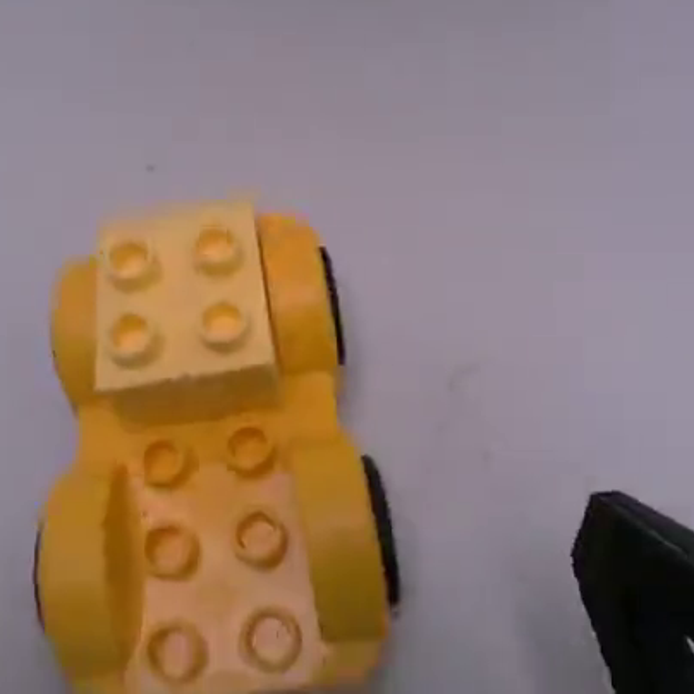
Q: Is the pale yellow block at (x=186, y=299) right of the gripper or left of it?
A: I'm going with left.
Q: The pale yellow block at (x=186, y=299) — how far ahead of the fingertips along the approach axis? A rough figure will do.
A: Approx. 0.04 meters.
